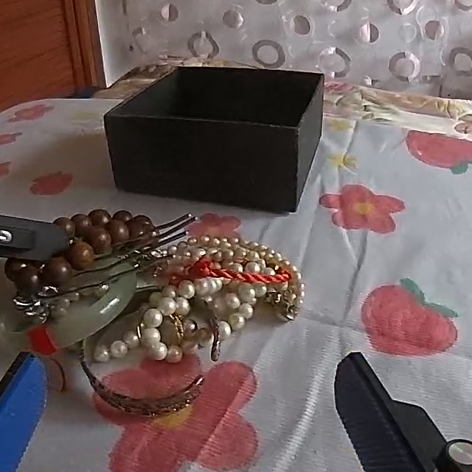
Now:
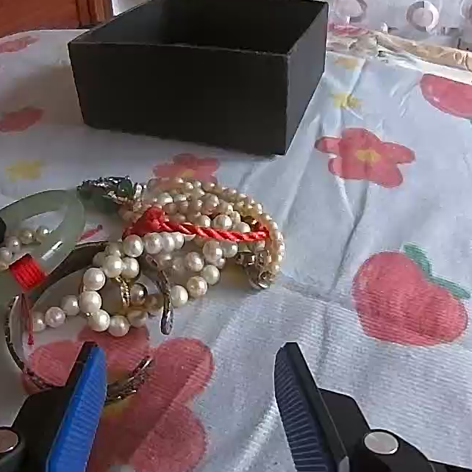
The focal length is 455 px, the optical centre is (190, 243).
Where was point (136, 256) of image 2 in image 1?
[188, 297]
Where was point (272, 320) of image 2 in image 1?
[298, 343]
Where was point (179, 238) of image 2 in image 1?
[219, 282]
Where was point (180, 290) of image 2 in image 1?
[224, 324]
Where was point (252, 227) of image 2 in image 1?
[276, 271]
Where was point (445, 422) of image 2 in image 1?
[444, 409]
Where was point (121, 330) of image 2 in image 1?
[176, 357]
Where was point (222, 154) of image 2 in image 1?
[241, 213]
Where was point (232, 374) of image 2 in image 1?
[272, 386]
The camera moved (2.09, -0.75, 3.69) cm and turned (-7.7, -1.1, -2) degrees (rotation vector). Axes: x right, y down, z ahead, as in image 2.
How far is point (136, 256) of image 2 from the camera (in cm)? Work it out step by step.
Match in image 1: (188, 297)
Lens distortion: small
With the camera's turn undone = (188, 297) rotated by (7.7, 1.1, 2) degrees = (196, 236)
Disparity in x = 196 - 136 = 60 px
Pixels from centre = 196 - 190 = 6 px
Depth = (focal length * move right - pixels from centre * move ahead) / disparity = (455 * 2.09 - 6 * 3.69) / 60 = (950.95 - 22.14) / 60 = 928.81 / 60 = 15.5 cm
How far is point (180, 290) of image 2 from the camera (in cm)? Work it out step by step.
Match in image 1: (224, 324)
Lens distortion: small
With the camera's turn undone = (224, 324) rotated by (7.7, 1.1, 2) degrees = (230, 263)
Disparity in x = 230 - 180 = 50 px
Pixels from centre = 230 - 190 = 40 px
Depth = (focal length * move right - pixels from centre * move ahead) / disparity = (455 * 2.09 - 40 * 3.69) / 50 = (950.95 - 147.6) / 50 = 803.35 / 50 = 16.1 cm
